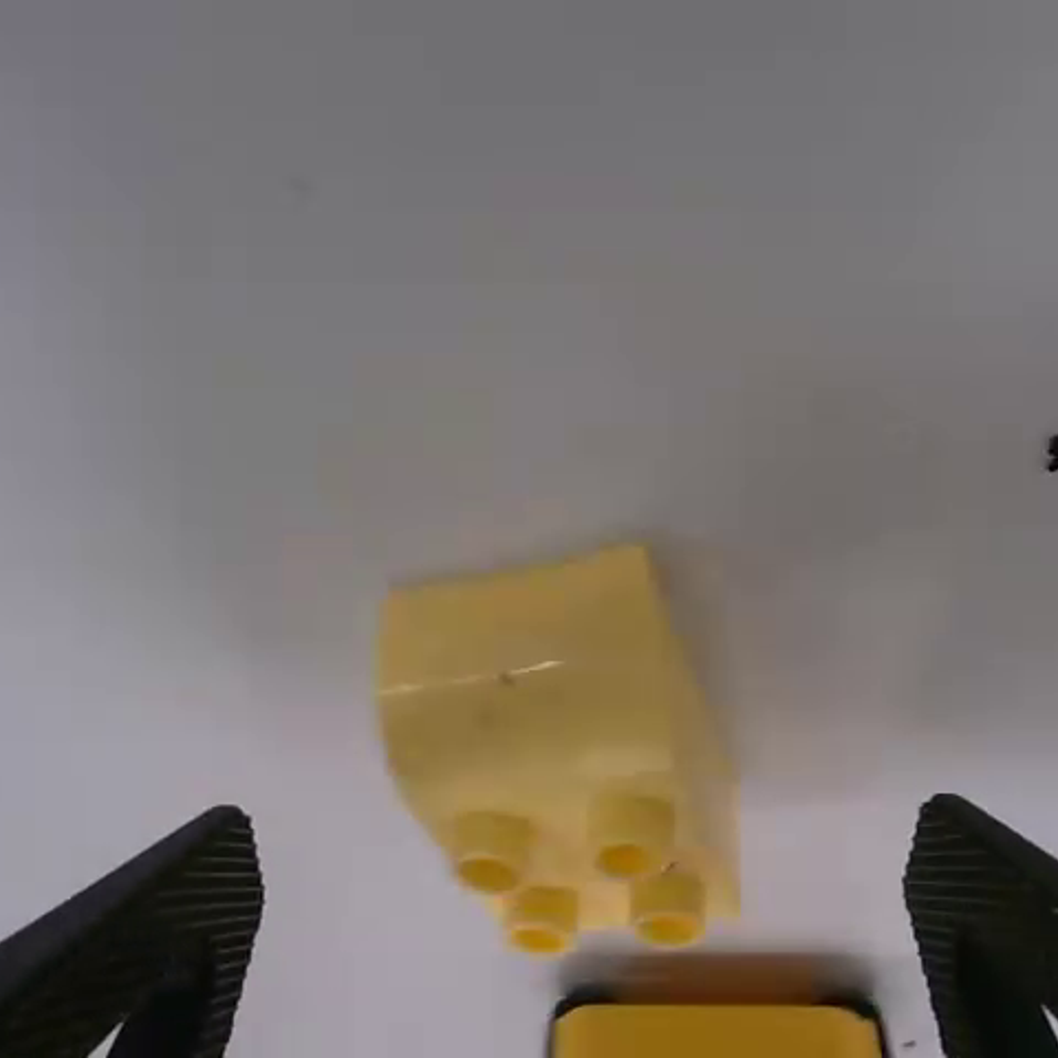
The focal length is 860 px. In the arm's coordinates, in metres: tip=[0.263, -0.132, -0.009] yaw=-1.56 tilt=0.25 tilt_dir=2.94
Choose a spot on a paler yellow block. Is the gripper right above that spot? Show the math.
Paler yellow block: at (541, 728)
Going straight down, the gripper lands at: (587, 849)
Offset right in the image: about -0.005 m
Offset up in the image: about 0.016 m
Image right, in the arm's axes = (cos(yaw), sin(yaw)) = (cos(-1.56), sin(-1.56)) = (0.011, -1.000)
Image up, in the arm's axes = (-sin(yaw), cos(yaw)) = (1.000, 0.011)
Move = offset right * image right + offset up * image up = -0.005 * (0.011, -1.000) + 0.016 * (1.000, 0.011) = (0.016, 0.005) m
Goal = tip + move = (0.263, -0.132) + (0.016, 0.005) = (0.279, -0.127) m
Distance to move = sqrt(0.016^2 + 0.005^2) = 0.017 m
Lined up (within 0.02 m)? 0.017 < 0.02, so yes
